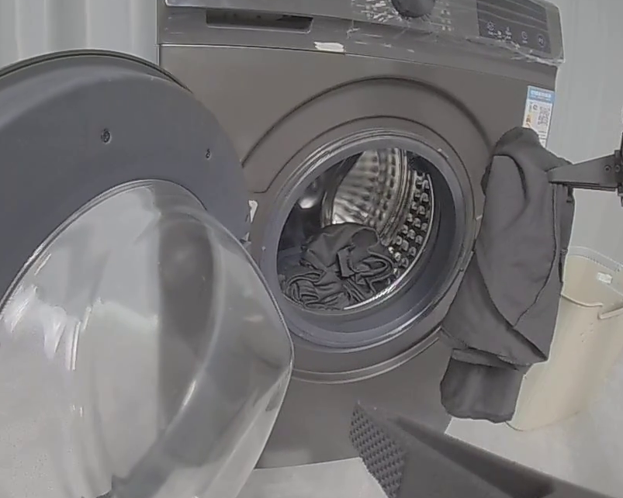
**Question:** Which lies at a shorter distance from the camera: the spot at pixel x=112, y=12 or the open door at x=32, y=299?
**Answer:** open door at x=32, y=299

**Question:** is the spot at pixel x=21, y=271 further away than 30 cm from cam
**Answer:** Nope

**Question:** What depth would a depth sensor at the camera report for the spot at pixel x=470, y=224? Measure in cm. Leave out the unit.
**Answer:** 64.8

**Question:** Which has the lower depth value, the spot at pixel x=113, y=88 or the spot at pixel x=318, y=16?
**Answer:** spot at pixel x=113, y=88

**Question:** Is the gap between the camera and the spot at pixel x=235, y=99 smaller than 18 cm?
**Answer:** Nope

